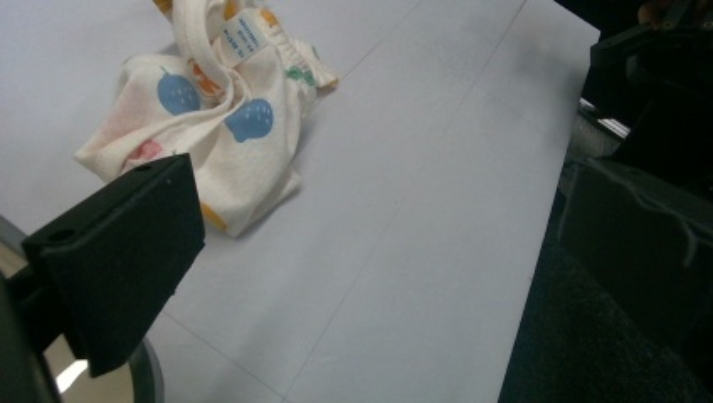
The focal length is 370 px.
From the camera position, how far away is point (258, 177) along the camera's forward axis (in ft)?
0.647

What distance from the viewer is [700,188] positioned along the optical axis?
400mm

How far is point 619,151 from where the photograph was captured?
43.9 centimetres

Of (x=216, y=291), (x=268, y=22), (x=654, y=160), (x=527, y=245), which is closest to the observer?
(x=216, y=291)

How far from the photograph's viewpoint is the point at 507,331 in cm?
23.5

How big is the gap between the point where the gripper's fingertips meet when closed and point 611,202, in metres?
0.058

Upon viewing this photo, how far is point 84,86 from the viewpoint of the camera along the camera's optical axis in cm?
22.3

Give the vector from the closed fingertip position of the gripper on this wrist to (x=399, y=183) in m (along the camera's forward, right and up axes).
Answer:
(0.155, 0.026, 0.008)

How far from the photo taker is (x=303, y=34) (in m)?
0.303

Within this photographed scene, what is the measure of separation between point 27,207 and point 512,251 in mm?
294

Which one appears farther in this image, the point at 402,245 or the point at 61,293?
the point at 402,245

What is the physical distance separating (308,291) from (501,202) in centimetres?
16.9

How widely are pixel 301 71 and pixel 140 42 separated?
121 mm

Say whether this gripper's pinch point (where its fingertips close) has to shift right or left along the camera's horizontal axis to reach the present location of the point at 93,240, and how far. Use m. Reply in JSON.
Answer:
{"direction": "left", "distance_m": 0.045}

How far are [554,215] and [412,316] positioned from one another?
0.163 meters

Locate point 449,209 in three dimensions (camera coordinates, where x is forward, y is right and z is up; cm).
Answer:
(26.6, 6.8, -0.5)

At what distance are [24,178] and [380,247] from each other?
19.8cm

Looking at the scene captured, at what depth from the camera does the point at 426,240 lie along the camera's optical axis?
9.73 inches

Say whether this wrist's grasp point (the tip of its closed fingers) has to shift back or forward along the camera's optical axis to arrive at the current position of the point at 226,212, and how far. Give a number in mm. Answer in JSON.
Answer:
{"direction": "forward", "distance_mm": 82}

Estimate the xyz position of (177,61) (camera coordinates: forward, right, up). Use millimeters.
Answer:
(207, -102, 80)

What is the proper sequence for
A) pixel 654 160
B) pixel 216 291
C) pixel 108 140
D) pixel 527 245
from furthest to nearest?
pixel 654 160, pixel 527 245, pixel 216 291, pixel 108 140

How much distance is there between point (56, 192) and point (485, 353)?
0.258m

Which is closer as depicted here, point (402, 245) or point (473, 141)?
point (402, 245)

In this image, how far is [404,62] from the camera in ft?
1.071

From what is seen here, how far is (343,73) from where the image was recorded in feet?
0.972

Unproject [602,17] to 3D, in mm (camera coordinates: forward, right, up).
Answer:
(475, 323, 243)

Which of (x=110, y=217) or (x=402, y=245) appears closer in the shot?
(x=110, y=217)
